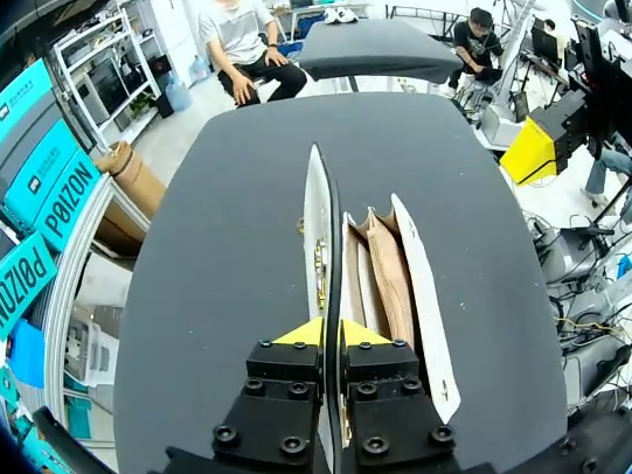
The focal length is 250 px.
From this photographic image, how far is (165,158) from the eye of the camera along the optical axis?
2.118 meters

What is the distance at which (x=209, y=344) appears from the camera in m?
0.289

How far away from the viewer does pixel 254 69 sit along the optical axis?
125.2 centimetres

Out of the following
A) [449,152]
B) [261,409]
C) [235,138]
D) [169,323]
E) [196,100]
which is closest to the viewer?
[261,409]

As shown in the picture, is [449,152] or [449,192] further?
[449,152]

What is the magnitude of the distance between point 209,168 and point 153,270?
245 mm

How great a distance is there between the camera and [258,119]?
569 millimetres

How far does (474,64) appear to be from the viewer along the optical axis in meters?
1.258

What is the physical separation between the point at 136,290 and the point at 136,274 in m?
0.032

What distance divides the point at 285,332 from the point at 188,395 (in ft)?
0.562

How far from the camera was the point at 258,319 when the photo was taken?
30.0cm

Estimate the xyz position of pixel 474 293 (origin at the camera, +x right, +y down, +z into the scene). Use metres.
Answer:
(0.205, 0.075, 0.269)

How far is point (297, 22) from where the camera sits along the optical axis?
10.026ft

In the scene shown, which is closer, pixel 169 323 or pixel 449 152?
pixel 169 323

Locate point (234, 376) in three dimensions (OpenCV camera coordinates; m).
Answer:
(-0.105, 0.174, 0.263)

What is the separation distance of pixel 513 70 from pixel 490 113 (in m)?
0.406

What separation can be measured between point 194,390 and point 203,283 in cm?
16.0

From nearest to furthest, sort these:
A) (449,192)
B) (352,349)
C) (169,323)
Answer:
(352,349), (169,323), (449,192)

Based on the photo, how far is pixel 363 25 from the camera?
119.1 centimetres

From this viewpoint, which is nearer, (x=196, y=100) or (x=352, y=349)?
(x=352, y=349)

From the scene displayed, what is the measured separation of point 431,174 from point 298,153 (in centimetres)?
25.2

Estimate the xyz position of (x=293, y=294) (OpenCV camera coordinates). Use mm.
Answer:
(-29, 74, 311)

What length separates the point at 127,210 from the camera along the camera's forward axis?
0.819 m
